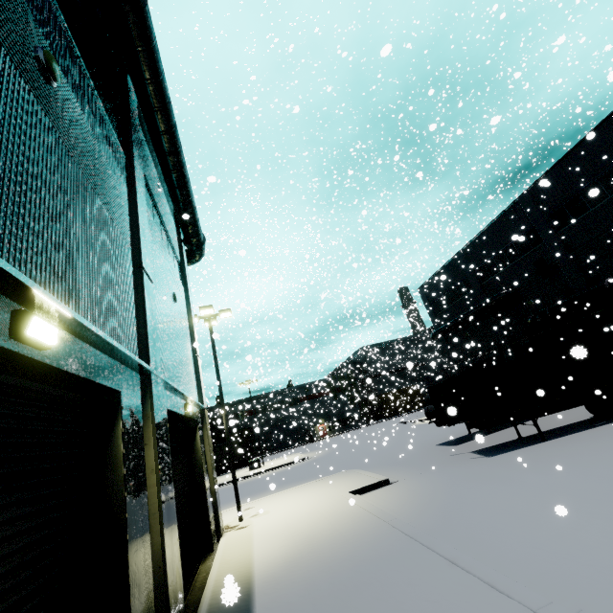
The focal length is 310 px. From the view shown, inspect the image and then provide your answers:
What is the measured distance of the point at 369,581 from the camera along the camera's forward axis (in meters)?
5.96

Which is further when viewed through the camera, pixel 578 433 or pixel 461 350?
pixel 461 350

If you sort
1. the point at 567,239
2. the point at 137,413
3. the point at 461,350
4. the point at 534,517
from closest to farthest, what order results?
1. the point at 137,413
2. the point at 534,517
3. the point at 567,239
4. the point at 461,350

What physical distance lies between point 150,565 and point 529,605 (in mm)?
5706

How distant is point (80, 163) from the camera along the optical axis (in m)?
5.19

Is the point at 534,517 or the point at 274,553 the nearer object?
the point at 534,517

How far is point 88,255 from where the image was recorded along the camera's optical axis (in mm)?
4824

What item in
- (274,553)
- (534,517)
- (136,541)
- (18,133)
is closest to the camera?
(18,133)

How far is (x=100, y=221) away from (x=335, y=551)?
9205 millimetres

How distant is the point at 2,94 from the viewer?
132 inches

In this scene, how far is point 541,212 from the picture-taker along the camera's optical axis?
887 inches

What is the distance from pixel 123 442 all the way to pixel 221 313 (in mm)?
12018

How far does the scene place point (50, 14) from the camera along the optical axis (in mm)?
5039

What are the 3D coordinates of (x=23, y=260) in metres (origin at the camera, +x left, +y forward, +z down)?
(2.95, 3.19, -0.48)

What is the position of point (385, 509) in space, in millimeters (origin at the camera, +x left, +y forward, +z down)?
(-2683, 10406, 6878)

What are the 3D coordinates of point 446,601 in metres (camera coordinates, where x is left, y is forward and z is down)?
(-2.21, 4.82, 4.63)

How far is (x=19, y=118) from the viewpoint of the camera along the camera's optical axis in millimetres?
3600

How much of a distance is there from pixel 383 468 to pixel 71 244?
1809 centimetres

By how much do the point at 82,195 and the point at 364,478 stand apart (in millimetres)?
15663

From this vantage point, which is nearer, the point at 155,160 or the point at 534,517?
the point at 534,517

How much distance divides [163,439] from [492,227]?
97.8 ft

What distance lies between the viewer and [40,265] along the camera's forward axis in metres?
3.48

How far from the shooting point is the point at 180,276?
51.6ft
